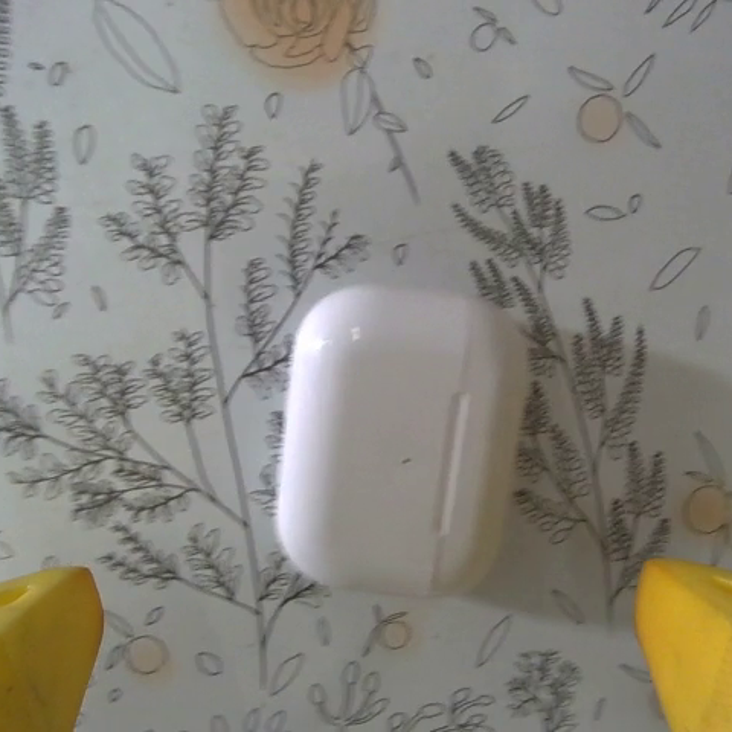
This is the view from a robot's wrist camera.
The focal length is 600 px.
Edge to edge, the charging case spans 42 mm.
